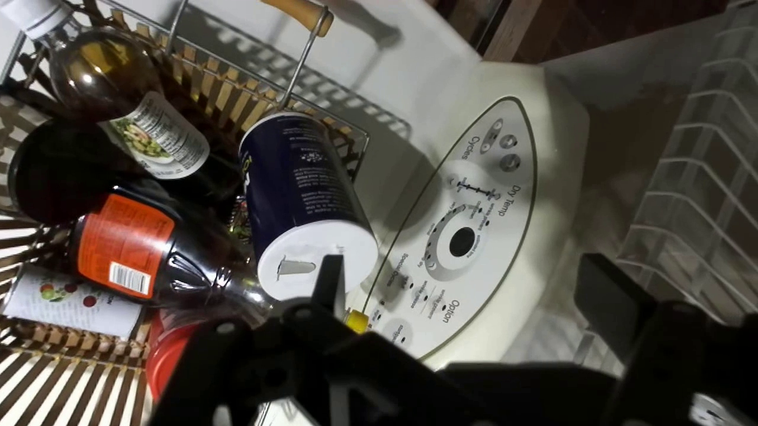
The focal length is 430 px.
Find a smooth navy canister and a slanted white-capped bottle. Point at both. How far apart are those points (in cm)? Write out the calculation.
Smooth navy canister: pixel (305, 195), depth ~ 29.5 cm
Slanted white-capped bottle: pixel (127, 109), depth ~ 30.5 cm
Gap in the image plane ~ 14.0 cm
Depth gap = 30.5 - 29.5 = 1.0 cm
Straight-line distance = sqrt(gap in the image plane**2 + depth gap**2) = sqrt(14.0**2 + 1.0**2) = 14.0 cm
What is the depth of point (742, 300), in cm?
32.1
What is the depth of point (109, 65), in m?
0.295
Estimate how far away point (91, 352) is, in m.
0.395
